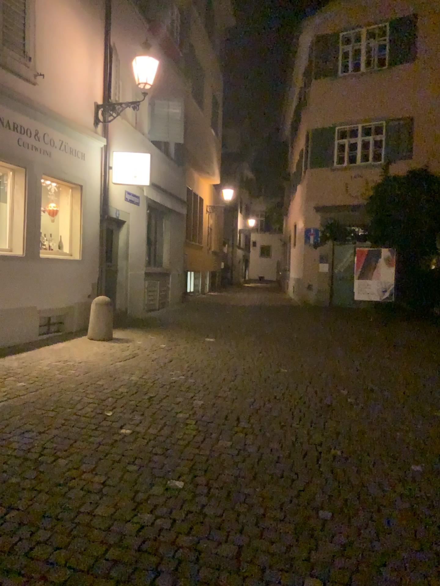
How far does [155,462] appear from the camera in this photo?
3441 mm

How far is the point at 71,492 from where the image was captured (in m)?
2.94

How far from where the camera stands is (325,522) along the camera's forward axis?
2.82m

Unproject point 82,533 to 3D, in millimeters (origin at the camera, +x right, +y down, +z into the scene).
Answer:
(-719, 1300, 2541)

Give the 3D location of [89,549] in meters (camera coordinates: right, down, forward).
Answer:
(-0.65, 1.32, 2.42)

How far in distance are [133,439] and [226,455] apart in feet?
2.48

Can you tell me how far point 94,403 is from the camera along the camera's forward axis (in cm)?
454

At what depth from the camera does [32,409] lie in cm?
423

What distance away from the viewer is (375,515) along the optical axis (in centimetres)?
295

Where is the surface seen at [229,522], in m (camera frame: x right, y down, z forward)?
(0.06, 1.34, 2.74)

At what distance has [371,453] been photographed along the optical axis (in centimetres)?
390

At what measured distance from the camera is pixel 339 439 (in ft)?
13.6

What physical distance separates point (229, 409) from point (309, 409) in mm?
836

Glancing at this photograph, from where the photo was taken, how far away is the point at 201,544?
2.51 metres
